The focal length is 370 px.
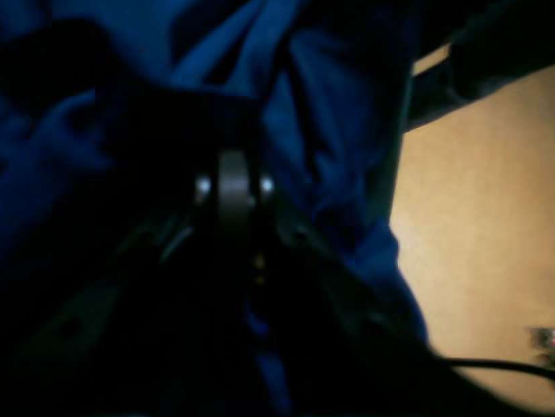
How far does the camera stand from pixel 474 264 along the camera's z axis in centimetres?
139.4

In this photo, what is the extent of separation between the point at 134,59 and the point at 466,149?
1.573 m

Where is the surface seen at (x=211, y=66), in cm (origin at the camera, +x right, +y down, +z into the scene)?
(-2.7, -5.8, 14.8)

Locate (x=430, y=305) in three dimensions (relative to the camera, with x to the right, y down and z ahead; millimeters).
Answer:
(494, 319, 1271)

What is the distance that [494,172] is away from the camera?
153.2cm

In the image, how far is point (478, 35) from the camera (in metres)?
0.800

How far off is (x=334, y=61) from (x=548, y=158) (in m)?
1.887

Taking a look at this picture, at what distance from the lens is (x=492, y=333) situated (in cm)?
136.5

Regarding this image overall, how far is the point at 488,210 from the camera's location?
147.6 centimetres

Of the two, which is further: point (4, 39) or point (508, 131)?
point (508, 131)

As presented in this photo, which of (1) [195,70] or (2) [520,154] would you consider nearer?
(1) [195,70]

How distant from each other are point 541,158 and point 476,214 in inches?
19.38

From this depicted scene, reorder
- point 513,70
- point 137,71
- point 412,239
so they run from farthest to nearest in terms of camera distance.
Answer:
point 412,239
point 513,70
point 137,71

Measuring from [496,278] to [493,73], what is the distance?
877 mm

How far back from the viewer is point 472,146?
150.8cm

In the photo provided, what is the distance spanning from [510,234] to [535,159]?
0.382 metres

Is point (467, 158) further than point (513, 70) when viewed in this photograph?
Yes

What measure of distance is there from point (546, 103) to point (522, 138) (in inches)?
10.86

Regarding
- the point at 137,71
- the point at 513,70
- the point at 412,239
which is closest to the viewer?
the point at 137,71

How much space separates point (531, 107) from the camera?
1.713 meters

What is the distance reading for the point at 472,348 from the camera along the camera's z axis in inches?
51.80

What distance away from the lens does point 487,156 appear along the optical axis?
1.530 metres

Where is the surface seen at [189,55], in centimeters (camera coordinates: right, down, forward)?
(-3.7, -6.4, 15.1)
